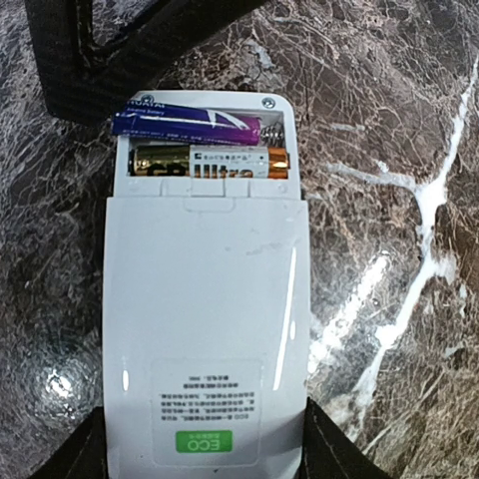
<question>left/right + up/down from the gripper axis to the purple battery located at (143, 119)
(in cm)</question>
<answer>left by 1.7 centimeters, then up by 8.1 centimeters</answer>
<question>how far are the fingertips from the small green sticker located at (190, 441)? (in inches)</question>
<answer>around 0.6 inches</answer>
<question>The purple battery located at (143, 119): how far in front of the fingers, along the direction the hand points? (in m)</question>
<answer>around 0.032 meters</answer>
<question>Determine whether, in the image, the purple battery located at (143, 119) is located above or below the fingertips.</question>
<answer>above</answer>
